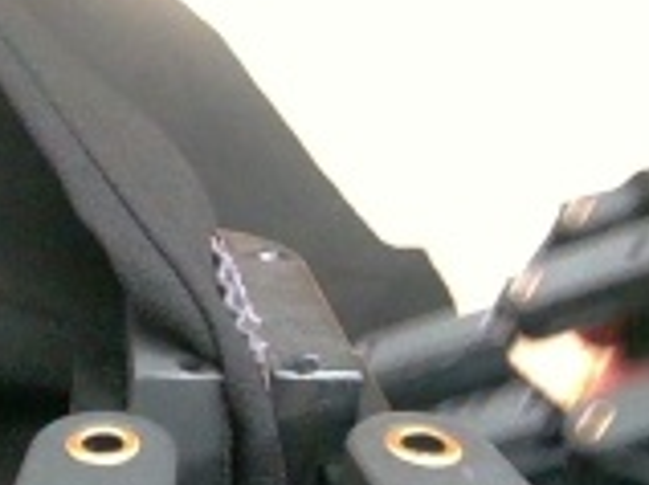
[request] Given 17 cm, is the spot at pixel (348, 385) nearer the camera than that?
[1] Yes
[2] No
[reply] 1
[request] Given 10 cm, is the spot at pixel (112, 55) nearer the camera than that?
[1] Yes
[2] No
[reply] 2
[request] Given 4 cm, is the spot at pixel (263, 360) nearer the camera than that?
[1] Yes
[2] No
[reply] 2
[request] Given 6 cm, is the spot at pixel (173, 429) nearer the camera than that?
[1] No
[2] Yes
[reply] 1
